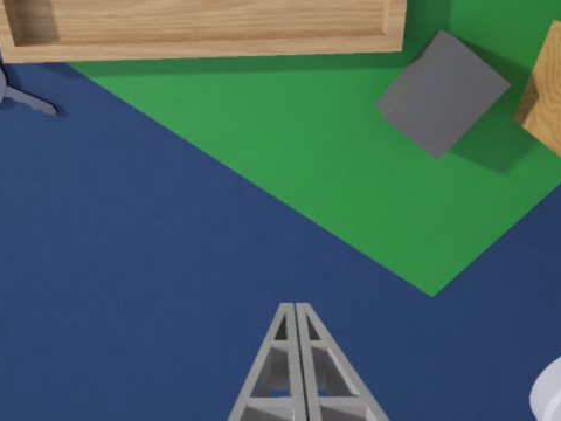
How far is pixel 159,146 from me, looking through this camera in centimetres?
24.8
What's the camera's distance to the block at 441,94 in centimetres?
21.4
Work out how far pixel 193,186 is from the camera's viewpoint. (Unit: centimetres)
26.0
farther from camera: pixel 219,5 than pixel 549,312? True or false?
false
